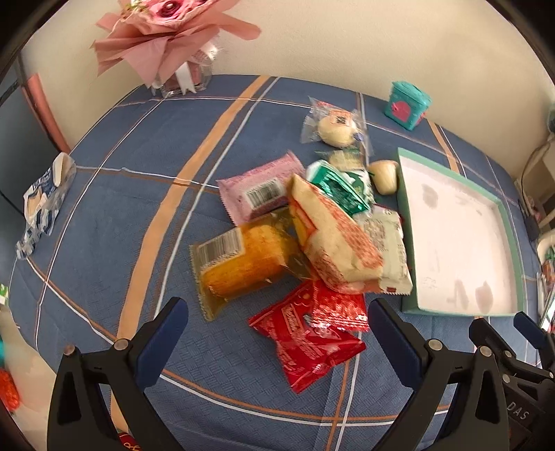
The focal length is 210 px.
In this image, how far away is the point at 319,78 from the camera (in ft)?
1.363

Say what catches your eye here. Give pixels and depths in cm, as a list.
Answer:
- snacks (312, 243): 14.1 cm

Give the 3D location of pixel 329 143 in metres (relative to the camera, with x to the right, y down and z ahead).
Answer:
(0.076, -0.136, 0.279)

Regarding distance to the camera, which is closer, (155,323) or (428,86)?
(155,323)

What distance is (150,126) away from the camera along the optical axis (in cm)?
30.9

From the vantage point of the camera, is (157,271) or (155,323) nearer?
(155,323)

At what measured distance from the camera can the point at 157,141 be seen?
28.6 centimetres

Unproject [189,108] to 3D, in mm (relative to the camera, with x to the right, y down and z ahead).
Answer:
(-169, -251, 331)

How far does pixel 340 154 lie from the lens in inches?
9.84

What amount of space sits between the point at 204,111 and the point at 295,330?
1.235 ft

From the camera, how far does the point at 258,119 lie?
1.011ft

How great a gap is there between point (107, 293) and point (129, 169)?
0.190 m

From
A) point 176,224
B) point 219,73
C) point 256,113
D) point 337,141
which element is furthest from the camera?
point 219,73

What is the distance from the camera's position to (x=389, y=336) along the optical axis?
0.079 m

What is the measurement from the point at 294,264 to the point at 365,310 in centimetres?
7.6

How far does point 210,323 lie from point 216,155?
0.701ft

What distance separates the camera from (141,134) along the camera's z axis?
0.982 feet

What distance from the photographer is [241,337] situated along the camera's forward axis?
0.569 feet
